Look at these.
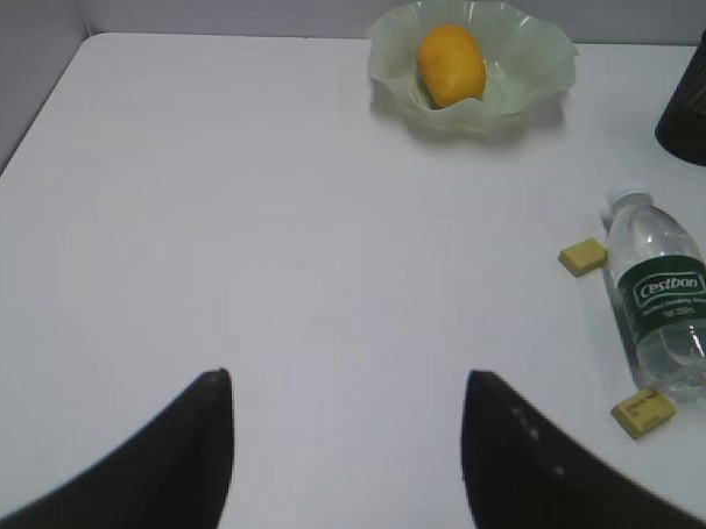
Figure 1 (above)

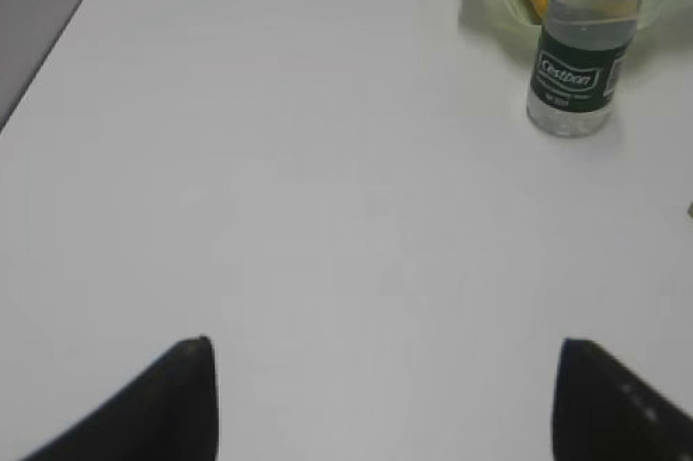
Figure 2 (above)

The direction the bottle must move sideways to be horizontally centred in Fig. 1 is left.
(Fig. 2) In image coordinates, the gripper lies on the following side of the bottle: left.
